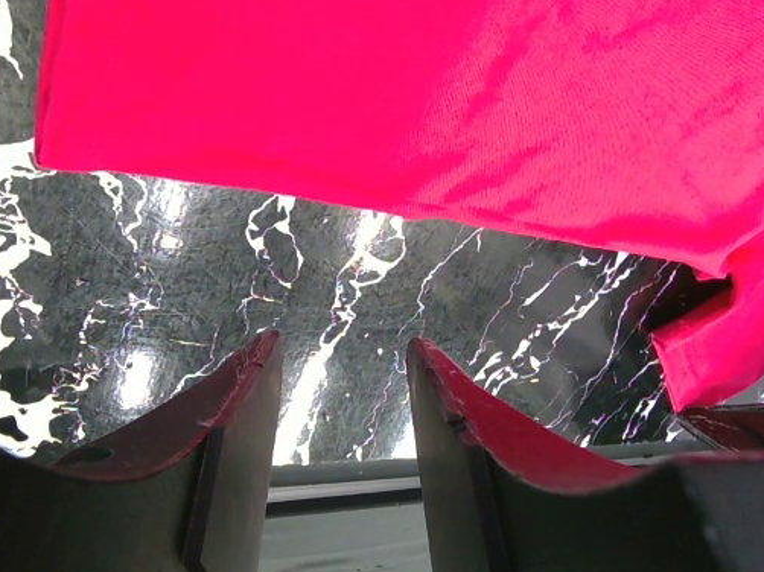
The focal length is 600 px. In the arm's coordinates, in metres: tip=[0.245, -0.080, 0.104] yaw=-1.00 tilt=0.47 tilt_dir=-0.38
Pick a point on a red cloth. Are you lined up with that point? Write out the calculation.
Red cloth: at (604, 73)
Where the gripper would land: (253, 193)
Gap right in the image ≈ 0.153 m
Gap up in the image ≈ 0.030 m
Image right, in the arm's axes = (cos(yaw), sin(yaw)) = (cos(-1.00), sin(-1.00)) = (0.540, -0.841)
Image up, in the arm's axes = (-sin(yaw), cos(yaw)) = (0.841, 0.540)
Move = gap right × image right + gap up × image up = 0.153 × (0.540, -0.841) + 0.030 × (0.841, 0.540) = (0.108, -0.112) m
New position = tip + move = (0.245, -0.080) + (0.108, -0.112) = (0.353, -0.192) m
Distance to move = √(0.108² + (-0.112)²) = 0.156 m
Lined up (within 0.02 m)? 0.156 ≥ 0.02, so no
